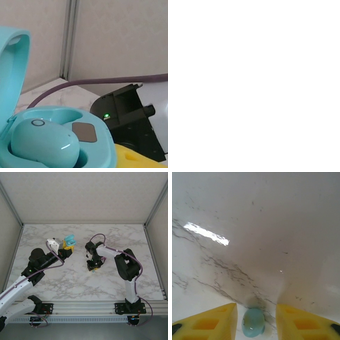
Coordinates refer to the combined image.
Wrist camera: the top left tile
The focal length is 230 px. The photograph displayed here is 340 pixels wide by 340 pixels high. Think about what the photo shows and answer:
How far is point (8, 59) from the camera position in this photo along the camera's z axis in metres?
0.089

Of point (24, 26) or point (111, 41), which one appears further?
point (111, 41)

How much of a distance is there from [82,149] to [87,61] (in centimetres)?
85.4

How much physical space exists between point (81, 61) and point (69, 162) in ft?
2.877

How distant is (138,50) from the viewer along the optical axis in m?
0.792

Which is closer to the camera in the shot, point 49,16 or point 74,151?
point 74,151

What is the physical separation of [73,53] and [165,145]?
750 millimetres

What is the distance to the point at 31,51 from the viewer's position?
791 mm

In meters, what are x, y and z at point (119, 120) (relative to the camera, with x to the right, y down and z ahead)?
(0.033, 0.034, 0.225)

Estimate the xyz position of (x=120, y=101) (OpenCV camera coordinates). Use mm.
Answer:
(38, 18, 254)

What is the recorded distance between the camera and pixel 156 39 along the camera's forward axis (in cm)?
74.9

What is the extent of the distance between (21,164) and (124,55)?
78.7 centimetres

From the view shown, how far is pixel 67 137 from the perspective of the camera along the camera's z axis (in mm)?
67

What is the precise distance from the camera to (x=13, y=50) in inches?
3.59

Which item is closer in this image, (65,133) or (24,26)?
(65,133)

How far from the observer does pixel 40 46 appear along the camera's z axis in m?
0.817

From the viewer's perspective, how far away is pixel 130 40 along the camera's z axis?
2.614 ft

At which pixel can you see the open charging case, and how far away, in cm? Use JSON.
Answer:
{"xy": [41, 165], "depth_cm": 6.0}
